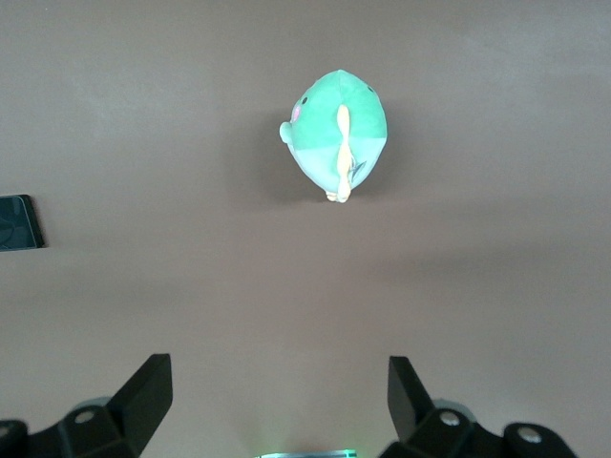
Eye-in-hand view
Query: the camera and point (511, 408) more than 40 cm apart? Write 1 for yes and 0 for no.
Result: 1
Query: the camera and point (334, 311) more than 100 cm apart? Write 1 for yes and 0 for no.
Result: 0
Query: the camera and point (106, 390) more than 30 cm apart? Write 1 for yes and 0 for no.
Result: 1
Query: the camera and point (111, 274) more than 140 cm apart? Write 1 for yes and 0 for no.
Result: 0
